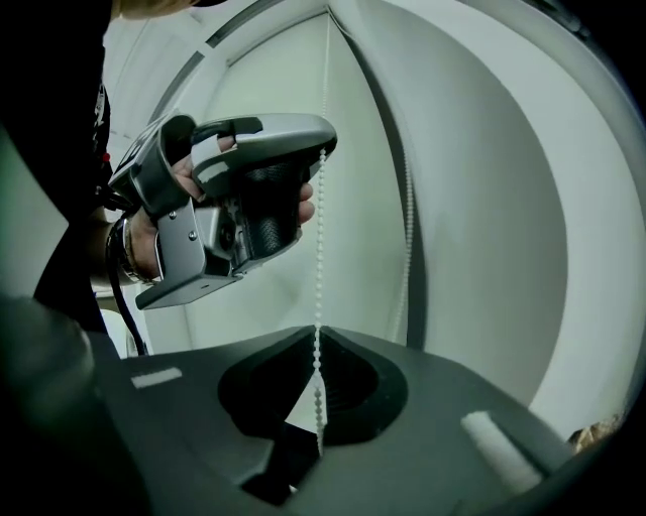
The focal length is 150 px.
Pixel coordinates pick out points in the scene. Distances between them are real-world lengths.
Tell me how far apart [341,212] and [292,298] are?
159mm

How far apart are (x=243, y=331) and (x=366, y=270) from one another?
286 millimetres

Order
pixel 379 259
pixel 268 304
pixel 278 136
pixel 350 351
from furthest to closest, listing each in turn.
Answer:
pixel 268 304 → pixel 379 259 → pixel 278 136 → pixel 350 351

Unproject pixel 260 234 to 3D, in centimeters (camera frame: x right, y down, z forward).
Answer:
(-4.8, -1.6, 11.1)

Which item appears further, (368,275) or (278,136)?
(368,275)

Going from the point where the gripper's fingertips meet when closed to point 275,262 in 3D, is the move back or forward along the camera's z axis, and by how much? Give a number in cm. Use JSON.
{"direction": "forward", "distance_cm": 15.3}

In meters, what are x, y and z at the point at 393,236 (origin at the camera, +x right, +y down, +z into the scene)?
(0.091, -0.026, 0.193)

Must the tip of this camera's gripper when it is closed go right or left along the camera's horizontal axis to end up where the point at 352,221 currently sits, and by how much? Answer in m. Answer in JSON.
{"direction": "right", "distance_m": 0.047}

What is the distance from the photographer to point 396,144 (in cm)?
19.1

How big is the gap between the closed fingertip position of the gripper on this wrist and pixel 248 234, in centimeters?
8.6

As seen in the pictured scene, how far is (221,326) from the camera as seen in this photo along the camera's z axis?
32.5 centimetres

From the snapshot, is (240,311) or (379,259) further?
(240,311)

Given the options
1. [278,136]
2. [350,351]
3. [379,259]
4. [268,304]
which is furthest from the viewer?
[268,304]

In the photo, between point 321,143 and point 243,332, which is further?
point 243,332

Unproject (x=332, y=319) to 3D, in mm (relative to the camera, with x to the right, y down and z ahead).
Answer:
(12, 95, 218)

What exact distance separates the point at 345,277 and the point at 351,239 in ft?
0.18

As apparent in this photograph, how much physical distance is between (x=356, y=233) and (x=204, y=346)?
56.1 centimetres

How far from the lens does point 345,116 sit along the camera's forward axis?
0.22 m

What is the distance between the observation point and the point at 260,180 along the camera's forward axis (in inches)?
4.13

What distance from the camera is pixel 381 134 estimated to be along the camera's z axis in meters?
0.20

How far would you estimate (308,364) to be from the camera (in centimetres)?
7.5

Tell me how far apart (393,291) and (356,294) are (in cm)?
4.9

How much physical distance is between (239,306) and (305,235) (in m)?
0.21

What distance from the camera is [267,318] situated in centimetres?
26.3

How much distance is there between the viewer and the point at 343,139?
0.22 meters

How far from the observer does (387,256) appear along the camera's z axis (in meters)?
0.20

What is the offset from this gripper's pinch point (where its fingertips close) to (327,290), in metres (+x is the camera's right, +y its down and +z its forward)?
(0.011, -0.002, 0.116)
